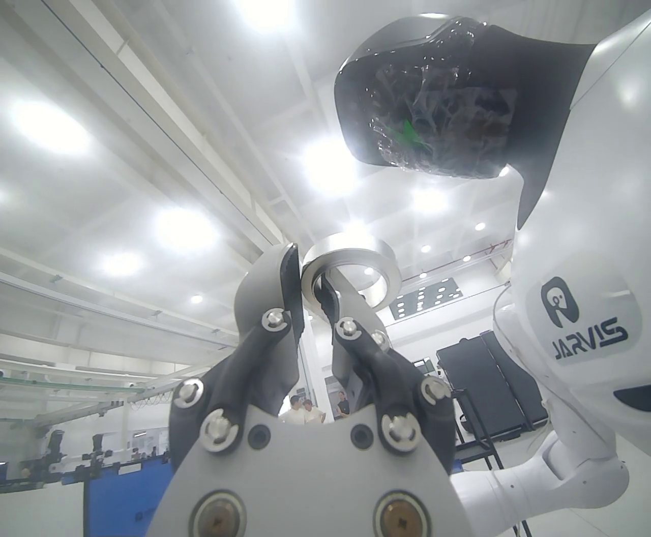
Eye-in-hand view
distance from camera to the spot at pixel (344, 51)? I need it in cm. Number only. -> 344
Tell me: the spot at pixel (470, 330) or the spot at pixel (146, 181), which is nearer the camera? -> spot at pixel (146, 181)
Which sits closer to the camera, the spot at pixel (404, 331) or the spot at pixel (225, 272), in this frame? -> spot at pixel (225, 272)
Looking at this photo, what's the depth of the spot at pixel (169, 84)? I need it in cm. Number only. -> 359
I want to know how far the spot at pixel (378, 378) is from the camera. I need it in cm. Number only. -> 7
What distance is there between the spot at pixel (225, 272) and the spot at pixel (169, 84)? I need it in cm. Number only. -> 337
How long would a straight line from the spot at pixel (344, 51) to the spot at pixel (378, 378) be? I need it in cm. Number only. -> 468
